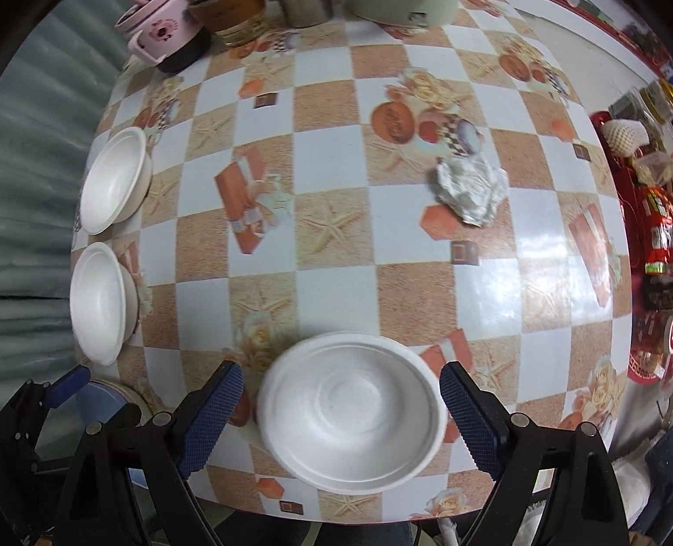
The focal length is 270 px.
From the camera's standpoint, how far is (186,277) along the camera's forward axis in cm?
19.7

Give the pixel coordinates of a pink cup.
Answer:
[165,33]

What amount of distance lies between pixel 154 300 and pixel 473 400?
245 millimetres

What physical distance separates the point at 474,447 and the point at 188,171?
273 millimetres

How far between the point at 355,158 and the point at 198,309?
6.59 inches

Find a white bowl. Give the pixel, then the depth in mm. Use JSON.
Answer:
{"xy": [352, 412], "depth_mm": 167}

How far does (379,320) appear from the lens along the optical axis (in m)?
0.176

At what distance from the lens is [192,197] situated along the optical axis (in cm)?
20.2

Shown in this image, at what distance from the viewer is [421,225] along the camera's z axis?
0.177 meters

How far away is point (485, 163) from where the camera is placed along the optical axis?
15.4 centimetres

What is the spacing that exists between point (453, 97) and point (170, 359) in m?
0.334

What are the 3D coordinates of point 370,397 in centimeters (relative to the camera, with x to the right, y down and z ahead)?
(2.3, 8.4, 16.7)

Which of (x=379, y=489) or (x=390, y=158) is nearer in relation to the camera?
(x=379, y=489)

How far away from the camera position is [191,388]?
19.0cm

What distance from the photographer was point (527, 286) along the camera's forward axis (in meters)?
0.163

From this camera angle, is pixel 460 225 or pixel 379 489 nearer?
pixel 379 489

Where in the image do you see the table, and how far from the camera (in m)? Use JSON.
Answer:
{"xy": [333, 270], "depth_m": 0.182}

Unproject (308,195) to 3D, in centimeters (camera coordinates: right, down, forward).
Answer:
(-2.0, -5.6, 18.9)

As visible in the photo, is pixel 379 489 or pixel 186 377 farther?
pixel 186 377

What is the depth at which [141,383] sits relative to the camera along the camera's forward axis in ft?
0.649
